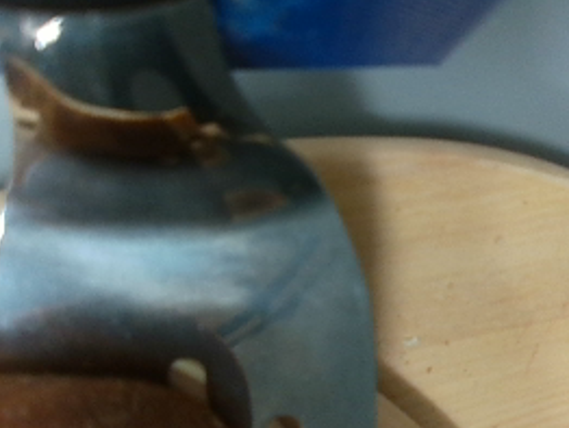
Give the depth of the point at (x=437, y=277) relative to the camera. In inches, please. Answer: 4.3 in
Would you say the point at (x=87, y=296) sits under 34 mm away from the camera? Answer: no
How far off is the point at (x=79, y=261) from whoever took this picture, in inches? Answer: 3.1 in
